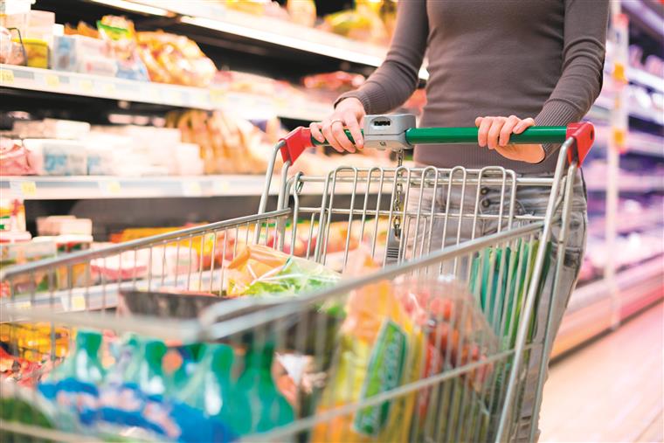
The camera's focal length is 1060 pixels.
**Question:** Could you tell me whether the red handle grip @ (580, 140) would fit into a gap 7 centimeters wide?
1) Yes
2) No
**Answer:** 1

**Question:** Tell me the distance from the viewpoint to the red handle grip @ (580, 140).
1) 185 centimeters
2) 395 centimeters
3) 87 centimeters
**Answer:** 1

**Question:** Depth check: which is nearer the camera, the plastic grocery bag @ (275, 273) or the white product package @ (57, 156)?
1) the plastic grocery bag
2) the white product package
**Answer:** 1

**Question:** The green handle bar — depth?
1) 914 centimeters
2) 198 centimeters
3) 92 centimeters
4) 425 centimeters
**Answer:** 2

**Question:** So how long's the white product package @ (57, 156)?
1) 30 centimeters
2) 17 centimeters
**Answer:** 2

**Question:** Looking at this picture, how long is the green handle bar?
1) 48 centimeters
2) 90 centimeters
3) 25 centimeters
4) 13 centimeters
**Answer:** 1

